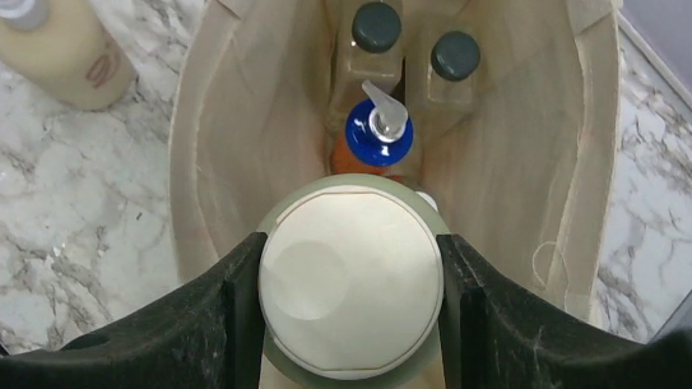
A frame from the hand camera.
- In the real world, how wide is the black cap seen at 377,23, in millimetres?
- 35 millimetres
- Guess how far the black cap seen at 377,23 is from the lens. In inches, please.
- 14.4 inches
